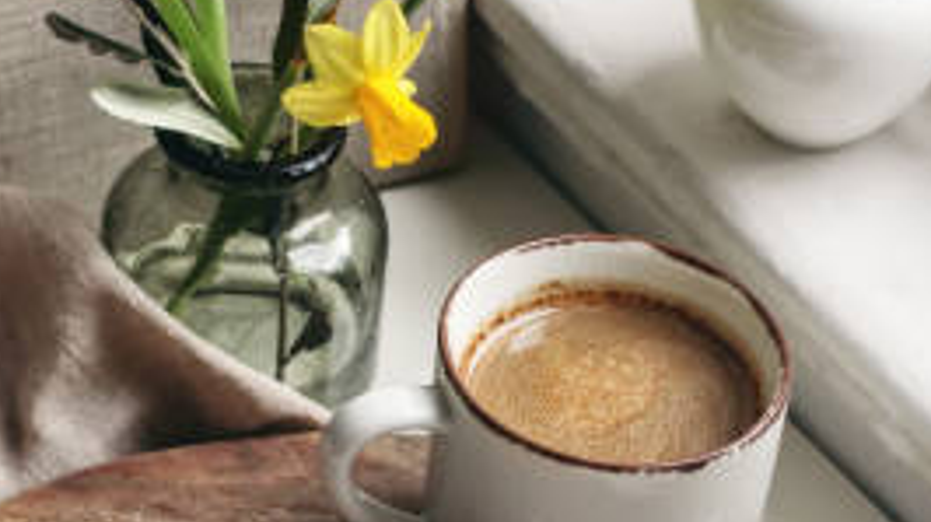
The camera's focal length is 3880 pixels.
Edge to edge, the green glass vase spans 92mm.
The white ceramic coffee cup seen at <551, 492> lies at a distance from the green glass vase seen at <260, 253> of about 189mm.
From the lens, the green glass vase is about 1207mm away.
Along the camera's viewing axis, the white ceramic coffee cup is 1053mm out.
